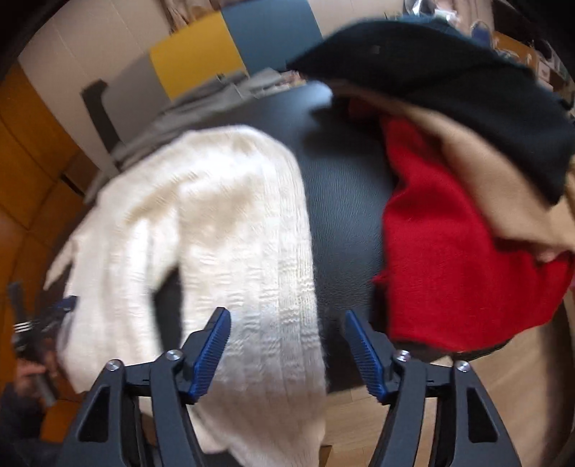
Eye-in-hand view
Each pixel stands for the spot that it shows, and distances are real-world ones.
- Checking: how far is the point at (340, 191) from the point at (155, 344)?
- Around 22.9 cm
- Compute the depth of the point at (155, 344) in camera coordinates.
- Around 16.4 cm
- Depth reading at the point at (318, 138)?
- Around 26.3 cm
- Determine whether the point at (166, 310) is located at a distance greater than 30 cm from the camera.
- Nope
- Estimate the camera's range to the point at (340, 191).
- Around 20.8 cm
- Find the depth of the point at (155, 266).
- Around 20.6 cm
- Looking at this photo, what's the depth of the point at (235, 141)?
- Around 26.9 cm
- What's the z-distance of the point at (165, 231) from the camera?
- Around 22.5 cm
